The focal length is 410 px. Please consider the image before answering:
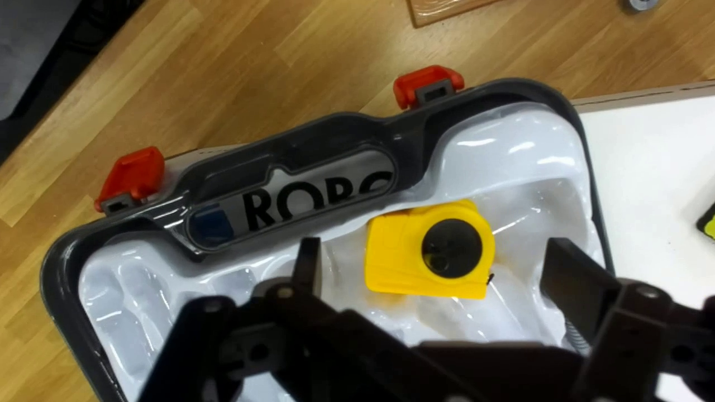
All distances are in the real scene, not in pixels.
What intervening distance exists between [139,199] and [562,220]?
216mm

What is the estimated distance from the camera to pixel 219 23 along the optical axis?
1.055ft

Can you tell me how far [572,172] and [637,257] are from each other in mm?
112

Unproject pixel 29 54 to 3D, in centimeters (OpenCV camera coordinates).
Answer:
(-25.9, -11.8, 32.5)

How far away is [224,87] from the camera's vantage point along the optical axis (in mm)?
334

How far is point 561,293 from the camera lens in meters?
0.146

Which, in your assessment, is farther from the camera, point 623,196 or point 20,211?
point 20,211

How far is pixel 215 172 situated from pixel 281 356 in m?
0.112

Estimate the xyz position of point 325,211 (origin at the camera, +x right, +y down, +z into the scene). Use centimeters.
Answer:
(-1.7, 0.4, 21.4)

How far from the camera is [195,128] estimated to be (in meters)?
0.344

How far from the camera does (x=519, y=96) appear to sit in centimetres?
19.2

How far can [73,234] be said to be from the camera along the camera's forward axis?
211 mm

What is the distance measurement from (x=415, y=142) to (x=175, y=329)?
13.5cm

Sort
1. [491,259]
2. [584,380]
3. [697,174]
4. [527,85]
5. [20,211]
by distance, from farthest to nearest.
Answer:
[20,211] → [697,174] → [491,259] → [527,85] → [584,380]

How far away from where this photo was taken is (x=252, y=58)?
328 millimetres

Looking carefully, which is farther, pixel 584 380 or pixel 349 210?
pixel 349 210

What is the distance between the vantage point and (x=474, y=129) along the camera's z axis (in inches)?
7.39

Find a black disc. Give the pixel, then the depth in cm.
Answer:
(430, 250), 20.9 cm

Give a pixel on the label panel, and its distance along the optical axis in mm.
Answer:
(301, 197), 245 mm
